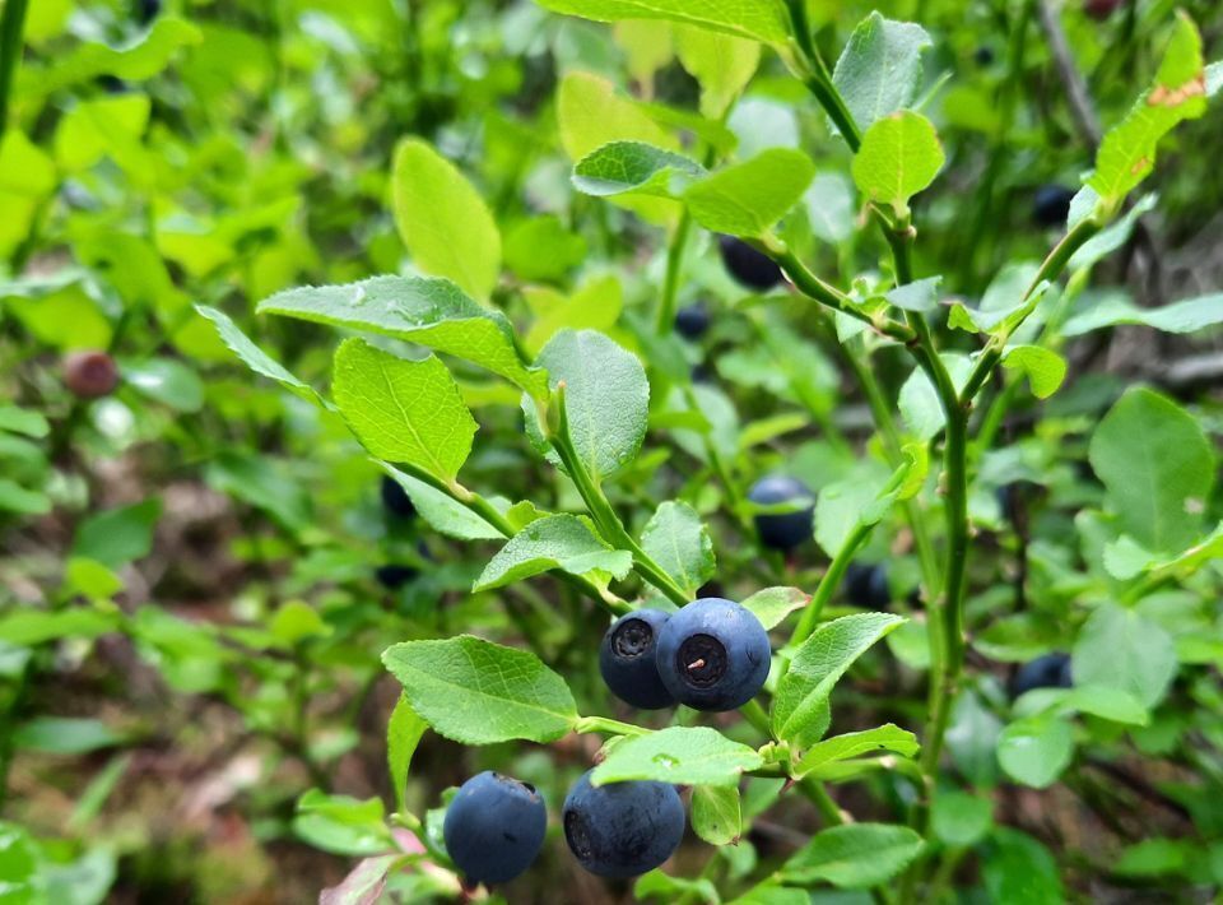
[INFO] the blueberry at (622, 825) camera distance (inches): 4.2
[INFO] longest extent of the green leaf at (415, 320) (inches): 0.8
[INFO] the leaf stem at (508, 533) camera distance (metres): 0.109
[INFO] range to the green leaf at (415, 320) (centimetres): 10.2
